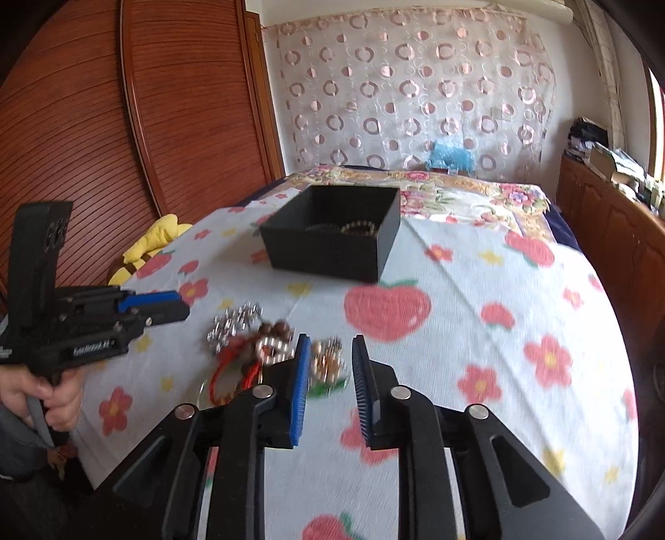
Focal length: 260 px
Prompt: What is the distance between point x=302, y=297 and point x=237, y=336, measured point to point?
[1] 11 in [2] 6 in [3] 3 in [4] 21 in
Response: [3] 3 in

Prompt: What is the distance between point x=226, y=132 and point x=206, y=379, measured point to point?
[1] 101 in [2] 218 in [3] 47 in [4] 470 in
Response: [3] 47 in

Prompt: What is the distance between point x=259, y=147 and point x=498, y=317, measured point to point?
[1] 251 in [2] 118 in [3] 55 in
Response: [3] 55 in

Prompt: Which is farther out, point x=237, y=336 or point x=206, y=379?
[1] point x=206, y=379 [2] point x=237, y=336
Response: [2] point x=237, y=336

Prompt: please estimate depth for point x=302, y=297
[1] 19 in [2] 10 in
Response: [2] 10 in

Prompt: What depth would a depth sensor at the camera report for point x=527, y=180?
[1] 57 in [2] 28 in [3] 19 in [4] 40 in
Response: [1] 57 in

